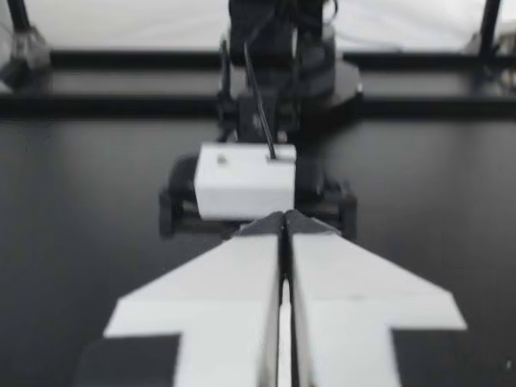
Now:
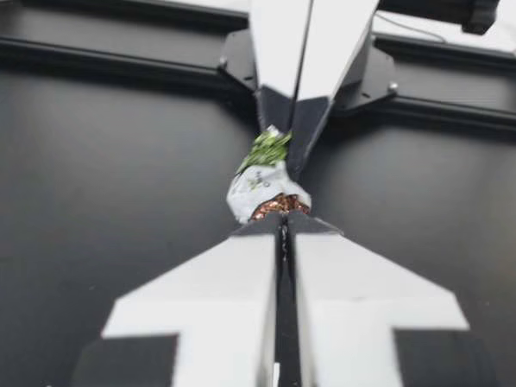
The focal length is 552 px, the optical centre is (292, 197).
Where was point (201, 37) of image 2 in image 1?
[199, 73]
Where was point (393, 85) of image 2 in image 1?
[359, 87]
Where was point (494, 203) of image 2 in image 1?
[448, 164]
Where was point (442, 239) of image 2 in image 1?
[407, 194]
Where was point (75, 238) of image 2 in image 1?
[127, 227]
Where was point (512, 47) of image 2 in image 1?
[458, 46]
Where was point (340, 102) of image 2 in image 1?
[316, 104]
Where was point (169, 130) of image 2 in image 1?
[185, 145]
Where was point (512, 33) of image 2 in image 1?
[456, 34]
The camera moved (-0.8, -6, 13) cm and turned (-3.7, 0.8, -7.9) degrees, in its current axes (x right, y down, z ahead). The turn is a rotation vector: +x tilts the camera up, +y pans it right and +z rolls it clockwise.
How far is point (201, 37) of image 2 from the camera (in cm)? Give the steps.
Same point in image 1: (199, 73)
Lens distortion: small
Corrected for the turn = (199, 73) rotated by (3.7, -0.8, 7.9) degrees = (210, 22)
Parallax in y = 22 - 37 = -15 px
Pixels from centre = 22 - 197 = -175 px
Depth = (focal length × move down - pixels from centre × move ahead) / parallax = (552 × (-6) - (-175) × 13) / (-15) = (-3312 - (-2275)) / (-15) = -1037 / (-15) = 69.1 cm
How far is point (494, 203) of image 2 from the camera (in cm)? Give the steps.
Same point in image 1: (448, 164)
Lens distortion: small
Corrected for the turn = (448, 164) rotated by (3.7, -0.8, 7.9) degrees = (446, 150)
Parallax in y = 150 - 203 = -53 px
Pixels from centre = 150 - 197 = -47 px
Depth = (focal length × move down - pixels from centre × move ahead) / parallax = (552 × (-6) - (-47) × 13) / (-53) = (-3312 - (-611)) / (-53) = -2701 / (-53) = 51.0 cm
